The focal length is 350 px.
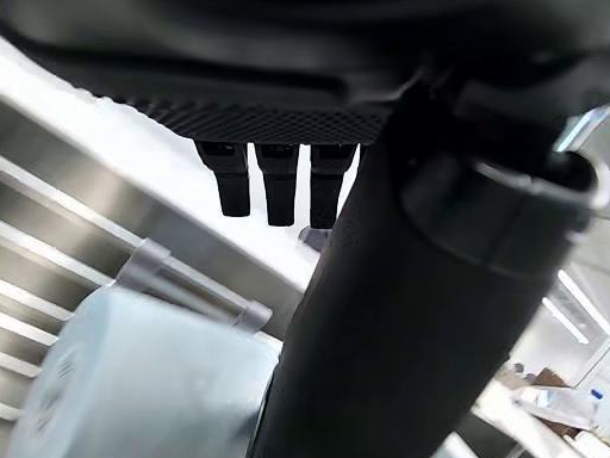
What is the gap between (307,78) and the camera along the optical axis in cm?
5.2

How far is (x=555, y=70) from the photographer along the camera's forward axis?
0.045 m

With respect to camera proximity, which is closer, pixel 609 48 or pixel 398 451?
pixel 609 48

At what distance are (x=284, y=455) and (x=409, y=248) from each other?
0.056 meters

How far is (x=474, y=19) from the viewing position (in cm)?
4.2

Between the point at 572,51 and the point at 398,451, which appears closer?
the point at 572,51

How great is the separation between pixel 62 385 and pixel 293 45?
0.122 m

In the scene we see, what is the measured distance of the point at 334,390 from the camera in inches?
2.56

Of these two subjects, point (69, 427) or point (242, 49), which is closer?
point (242, 49)

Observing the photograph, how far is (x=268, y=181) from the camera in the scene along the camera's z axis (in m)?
0.155

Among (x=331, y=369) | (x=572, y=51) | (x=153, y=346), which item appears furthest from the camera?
(x=153, y=346)

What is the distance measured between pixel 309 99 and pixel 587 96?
38mm

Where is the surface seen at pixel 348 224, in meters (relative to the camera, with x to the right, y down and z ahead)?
(0.008, -0.001, 0.062)

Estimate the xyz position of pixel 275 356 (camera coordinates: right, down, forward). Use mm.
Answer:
(-12, 51, 143)

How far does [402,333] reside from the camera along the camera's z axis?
0.189 feet

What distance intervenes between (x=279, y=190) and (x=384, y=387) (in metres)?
0.108

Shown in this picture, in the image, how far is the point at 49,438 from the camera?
0.315ft

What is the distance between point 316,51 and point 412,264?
33 mm

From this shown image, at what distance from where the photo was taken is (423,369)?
59 mm

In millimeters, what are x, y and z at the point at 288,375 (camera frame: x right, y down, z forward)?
(-3, 30, 73)

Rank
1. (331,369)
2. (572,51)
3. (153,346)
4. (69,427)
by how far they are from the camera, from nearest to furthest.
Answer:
1. (572,51)
2. (331,369)
3. (69,427)
4. (153,346)

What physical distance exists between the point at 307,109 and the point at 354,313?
0.036 meters

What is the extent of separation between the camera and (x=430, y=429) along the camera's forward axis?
0.065 meters
